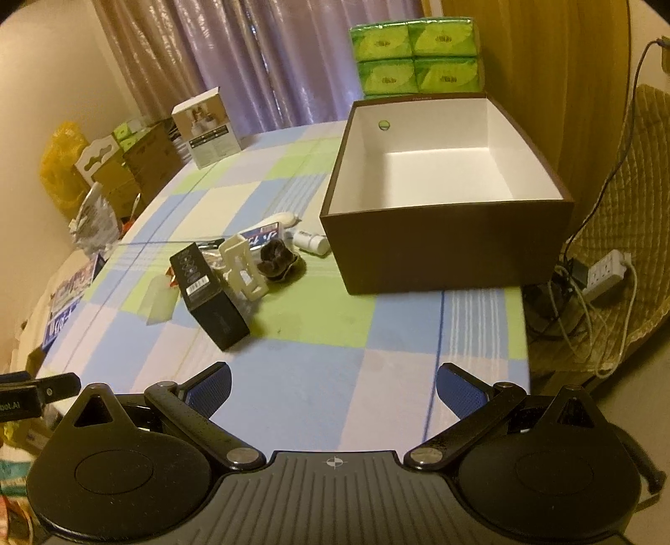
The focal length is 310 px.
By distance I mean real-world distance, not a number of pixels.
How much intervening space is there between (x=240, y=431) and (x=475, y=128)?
1.933 ft

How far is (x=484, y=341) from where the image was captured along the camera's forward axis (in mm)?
282

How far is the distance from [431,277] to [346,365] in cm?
12.7

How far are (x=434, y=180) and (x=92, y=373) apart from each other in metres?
0.630

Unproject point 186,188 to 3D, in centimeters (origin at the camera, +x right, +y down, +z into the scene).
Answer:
(-36.5, -25.7, 68.9)

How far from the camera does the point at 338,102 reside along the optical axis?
141.0 cm

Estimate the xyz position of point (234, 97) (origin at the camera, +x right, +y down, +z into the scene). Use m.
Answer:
(-0.542, -1.062, 1.422)

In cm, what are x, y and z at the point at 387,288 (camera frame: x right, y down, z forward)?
(6.0, -0.4, 34.4)

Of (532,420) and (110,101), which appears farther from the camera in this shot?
(110,101)

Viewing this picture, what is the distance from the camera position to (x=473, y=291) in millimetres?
322

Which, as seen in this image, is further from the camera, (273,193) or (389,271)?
(273,193)

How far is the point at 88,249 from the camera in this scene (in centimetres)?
104.7

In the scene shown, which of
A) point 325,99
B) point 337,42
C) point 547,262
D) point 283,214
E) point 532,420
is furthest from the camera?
point 325,99

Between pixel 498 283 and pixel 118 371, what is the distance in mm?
512

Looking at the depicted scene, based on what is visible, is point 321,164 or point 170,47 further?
point 170,47

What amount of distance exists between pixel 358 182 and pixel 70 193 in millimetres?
1634

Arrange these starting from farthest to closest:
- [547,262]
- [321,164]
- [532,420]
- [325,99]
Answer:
1. [325,99]
2. [321,164]
3. [547,262]
4. [532,420]

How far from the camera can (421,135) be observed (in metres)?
0.505

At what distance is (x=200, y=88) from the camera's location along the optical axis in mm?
1374

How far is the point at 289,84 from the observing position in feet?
4.387

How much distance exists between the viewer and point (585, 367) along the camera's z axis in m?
0.505

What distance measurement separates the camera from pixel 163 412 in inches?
2.75

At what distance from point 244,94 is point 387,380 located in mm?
1680
